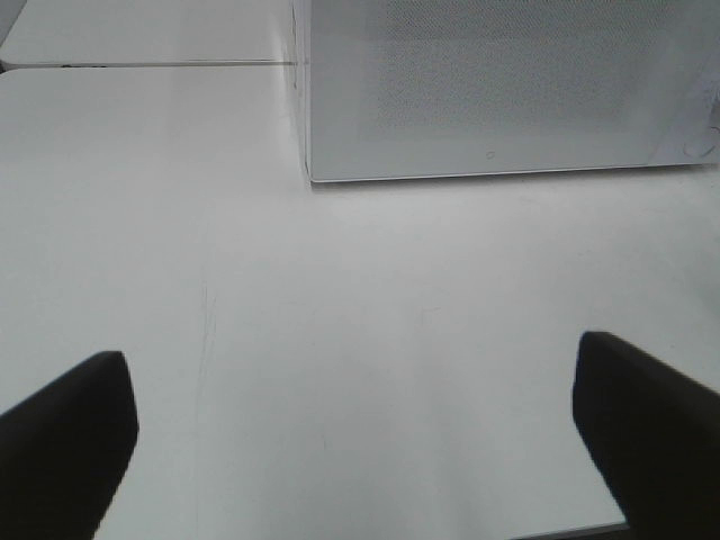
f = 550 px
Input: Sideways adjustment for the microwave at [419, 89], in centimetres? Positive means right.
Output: +5.7
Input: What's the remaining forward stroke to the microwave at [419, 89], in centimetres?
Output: 38.0
